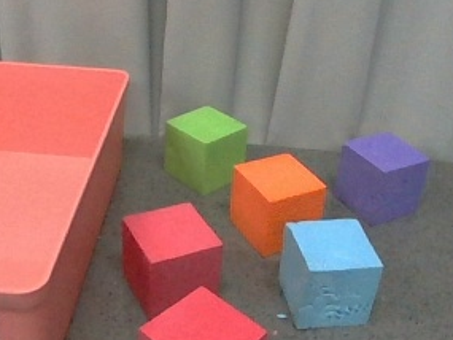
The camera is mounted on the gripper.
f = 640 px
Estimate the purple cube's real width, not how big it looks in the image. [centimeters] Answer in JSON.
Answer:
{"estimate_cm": 8.1}
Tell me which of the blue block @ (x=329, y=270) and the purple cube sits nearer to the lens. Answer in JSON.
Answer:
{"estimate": "blue block"}
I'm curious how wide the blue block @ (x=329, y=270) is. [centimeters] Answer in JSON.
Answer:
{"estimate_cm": 8.1}
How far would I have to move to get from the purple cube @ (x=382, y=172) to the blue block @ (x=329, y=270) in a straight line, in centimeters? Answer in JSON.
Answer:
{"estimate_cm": 16.0}
